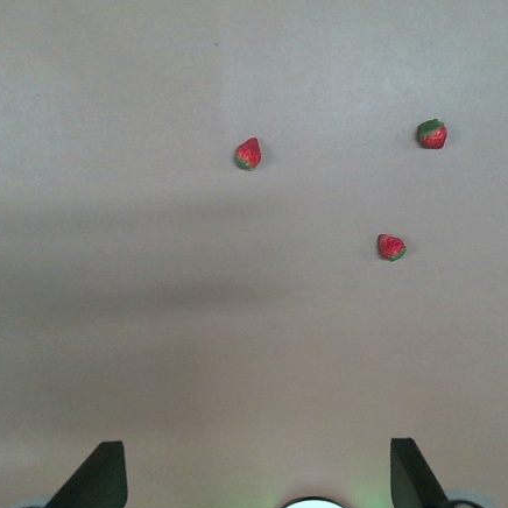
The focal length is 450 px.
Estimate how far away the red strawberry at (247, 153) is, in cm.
54.3
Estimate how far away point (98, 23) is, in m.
0.519
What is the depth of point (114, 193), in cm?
58.2
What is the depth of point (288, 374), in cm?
66.2
